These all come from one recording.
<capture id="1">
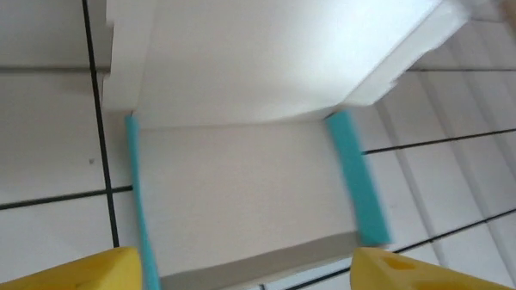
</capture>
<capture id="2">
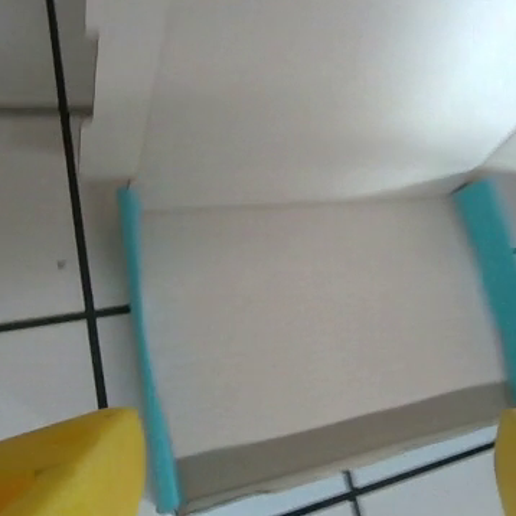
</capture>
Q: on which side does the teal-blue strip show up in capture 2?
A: left
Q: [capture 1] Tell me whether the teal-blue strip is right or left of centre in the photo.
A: left
